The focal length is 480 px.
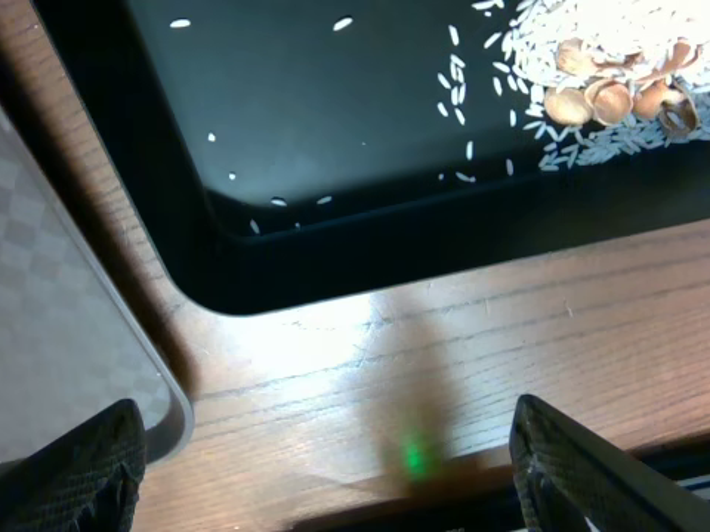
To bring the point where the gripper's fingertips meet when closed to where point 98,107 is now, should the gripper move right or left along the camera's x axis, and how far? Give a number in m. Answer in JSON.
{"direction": "left", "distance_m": 0.068}

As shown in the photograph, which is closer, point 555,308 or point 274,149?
point 274,149

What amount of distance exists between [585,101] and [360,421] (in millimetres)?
195

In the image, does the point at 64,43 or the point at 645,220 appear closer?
the point at 64,43

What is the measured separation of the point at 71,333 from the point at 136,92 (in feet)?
0.429

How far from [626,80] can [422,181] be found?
78mm

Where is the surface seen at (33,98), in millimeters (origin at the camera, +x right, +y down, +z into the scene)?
(-120, -63, 168)

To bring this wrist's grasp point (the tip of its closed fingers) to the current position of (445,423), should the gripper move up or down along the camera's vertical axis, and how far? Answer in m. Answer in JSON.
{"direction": "down", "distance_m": 0.056}

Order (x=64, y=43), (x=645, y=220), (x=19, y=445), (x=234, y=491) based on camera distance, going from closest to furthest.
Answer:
1. (x=64, y=43)
2. (x=645, y=220)
3. (x=19, y=445)
4. (x=234, y=491)

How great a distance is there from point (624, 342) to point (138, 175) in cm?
24.4

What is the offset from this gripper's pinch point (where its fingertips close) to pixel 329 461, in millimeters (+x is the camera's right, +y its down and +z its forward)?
(-9, 85, 198)

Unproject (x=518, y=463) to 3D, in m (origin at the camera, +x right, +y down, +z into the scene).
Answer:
(0.031, 0.037, 0.093)

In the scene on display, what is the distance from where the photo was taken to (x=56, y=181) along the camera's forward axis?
0.612ft

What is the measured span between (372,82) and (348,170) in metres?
0.034

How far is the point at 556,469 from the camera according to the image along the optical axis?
0.077 meters

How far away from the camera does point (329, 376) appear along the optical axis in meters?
0.255

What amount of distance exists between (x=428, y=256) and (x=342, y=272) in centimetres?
3.2

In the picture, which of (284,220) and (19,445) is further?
(19,445)

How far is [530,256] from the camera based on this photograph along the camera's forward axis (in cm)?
16.7

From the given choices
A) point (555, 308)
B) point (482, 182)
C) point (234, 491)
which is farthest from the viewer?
point (234, 491)

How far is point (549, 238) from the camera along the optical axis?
0.172m

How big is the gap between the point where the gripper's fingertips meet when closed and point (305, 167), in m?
0.120

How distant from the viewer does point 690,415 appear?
292 millimetres

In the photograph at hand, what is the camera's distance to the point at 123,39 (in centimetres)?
15.2

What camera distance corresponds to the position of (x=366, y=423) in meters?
0.277

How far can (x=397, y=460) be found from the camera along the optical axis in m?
0.296

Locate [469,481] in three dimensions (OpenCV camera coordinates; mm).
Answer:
(73, 138, 312)
